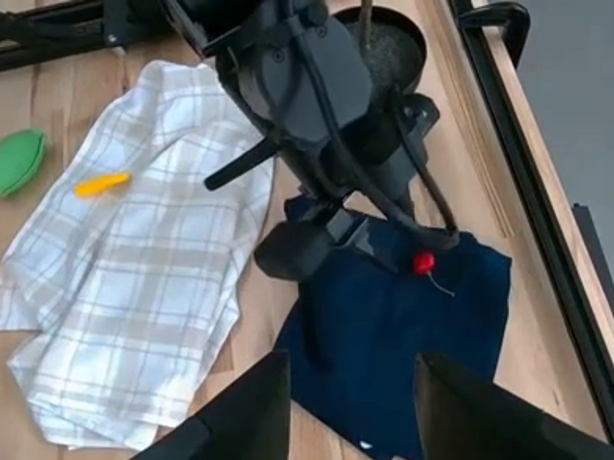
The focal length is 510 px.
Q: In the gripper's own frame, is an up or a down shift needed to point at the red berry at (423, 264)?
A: Down
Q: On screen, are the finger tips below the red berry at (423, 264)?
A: Yes
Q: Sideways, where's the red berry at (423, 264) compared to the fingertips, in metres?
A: Right 0.097 metres
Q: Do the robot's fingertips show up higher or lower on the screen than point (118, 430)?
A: Higher
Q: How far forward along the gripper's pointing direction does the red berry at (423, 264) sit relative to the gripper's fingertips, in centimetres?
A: 37.5 centimetres
